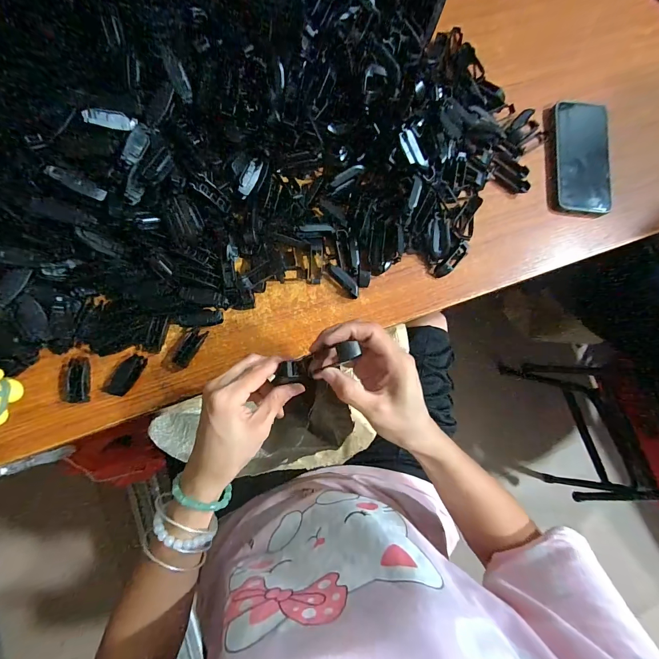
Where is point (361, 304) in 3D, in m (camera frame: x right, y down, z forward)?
(0.040, -0.032, 0.406)

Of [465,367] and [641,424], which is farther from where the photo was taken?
[465,367]

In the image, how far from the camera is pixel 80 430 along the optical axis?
0.36 meters

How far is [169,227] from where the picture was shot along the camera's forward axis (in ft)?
1.13

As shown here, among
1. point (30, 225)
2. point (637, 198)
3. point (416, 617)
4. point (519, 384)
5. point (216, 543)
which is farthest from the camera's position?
point (519, 384)

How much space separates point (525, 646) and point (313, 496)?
0.22m

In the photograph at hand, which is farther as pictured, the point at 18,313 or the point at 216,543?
the point at 216,543

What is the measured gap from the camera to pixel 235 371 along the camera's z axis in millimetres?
288

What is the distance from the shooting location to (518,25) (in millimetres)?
483

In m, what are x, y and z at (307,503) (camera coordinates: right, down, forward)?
(-0.024, 0.192, 0.360)

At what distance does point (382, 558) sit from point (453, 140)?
460 millimetres

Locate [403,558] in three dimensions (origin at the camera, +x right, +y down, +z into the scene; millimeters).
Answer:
(55, 169, 240)

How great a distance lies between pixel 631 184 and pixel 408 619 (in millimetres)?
591

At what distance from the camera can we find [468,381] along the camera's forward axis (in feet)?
3.57

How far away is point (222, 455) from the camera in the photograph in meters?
0.26

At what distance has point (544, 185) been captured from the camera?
448 millimetres

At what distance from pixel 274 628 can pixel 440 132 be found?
1.649 ft

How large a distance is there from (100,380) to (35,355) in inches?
2.80

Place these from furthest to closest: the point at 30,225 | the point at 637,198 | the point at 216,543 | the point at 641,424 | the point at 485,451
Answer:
the point at 485,451 → the point at 641,424 → the point at 637,198 → the point at 216,543 → the point at 30,225

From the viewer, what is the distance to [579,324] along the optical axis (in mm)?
766

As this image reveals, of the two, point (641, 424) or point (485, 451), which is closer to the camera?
point (641, 424)

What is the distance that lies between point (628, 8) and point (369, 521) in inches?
31.97

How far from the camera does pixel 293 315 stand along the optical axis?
39.6 cm
